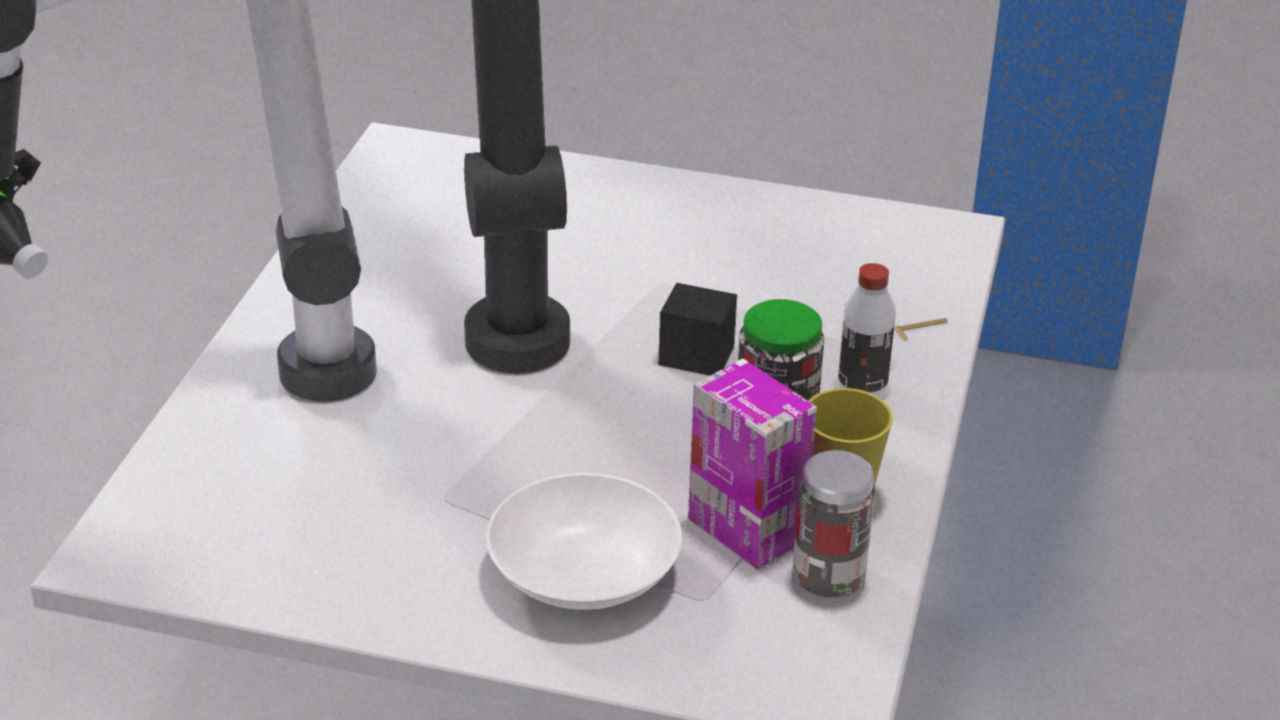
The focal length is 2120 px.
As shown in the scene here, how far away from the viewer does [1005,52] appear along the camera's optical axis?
3230mm

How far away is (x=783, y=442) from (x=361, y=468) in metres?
0.437

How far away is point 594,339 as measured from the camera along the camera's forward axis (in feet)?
7.361

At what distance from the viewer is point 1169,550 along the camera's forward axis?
10.312ft

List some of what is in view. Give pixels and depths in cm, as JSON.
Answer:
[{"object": "box", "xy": [697, 329], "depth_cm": 216.4}]

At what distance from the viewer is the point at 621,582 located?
1.927 meters

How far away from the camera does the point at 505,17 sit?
6.623 ft

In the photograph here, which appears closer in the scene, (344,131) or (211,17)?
(344,131)

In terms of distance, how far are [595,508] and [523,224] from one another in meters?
0.304

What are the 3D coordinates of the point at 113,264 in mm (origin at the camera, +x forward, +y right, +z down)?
(3704, -918, -166)

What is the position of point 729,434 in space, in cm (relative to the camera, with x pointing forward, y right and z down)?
(190.2, 8.0, 6.7)

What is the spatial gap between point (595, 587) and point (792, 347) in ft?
0.986

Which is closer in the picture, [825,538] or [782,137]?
[825,538]

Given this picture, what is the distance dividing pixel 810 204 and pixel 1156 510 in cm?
103.2

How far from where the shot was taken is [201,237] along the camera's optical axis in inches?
148.79

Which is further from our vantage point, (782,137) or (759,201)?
(782,137)

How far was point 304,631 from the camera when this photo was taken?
6.153 feet

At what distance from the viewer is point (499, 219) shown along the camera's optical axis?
2089 millimetres
